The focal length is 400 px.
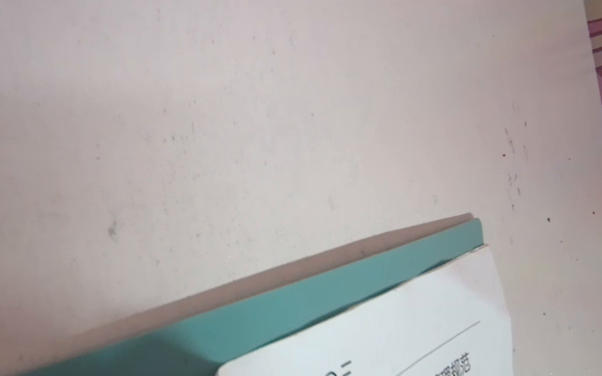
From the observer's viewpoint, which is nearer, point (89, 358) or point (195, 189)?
point (89, 358)

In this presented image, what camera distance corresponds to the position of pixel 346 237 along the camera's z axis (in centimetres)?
15.3

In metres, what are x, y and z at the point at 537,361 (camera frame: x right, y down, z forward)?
(0.141, 0.102, 0.274)

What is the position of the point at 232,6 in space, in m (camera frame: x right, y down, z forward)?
(-0.022, -0.052, 0.131)

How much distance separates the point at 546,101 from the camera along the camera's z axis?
375 millimetres

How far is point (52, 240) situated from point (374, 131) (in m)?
0.134

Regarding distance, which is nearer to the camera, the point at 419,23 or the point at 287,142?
the point at 287,142

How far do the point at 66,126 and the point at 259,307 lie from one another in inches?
2.66

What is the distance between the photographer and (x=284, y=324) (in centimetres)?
11.9

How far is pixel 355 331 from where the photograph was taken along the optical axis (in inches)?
5.56

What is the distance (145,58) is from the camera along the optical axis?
103 mm

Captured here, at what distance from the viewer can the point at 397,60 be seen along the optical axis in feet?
0.671

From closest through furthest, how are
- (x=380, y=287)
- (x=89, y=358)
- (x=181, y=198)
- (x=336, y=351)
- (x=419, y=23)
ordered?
(x=89, y=358)
(x=181, y=198)
(x=336, y=351)
(x=380, y=287)
(x=419, y=23)

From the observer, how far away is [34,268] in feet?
0.239

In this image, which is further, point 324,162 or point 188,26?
point 324,162

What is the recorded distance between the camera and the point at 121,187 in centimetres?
9.1

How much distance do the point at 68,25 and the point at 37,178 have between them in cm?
3.5

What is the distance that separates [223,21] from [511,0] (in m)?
0.289

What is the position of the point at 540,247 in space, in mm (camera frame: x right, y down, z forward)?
(155, 40, 310)

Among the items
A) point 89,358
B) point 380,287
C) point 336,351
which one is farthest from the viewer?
point 380,287

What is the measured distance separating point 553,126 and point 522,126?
0.242 ft

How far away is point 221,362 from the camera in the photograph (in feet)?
0.329

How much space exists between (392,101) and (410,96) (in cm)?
1.7
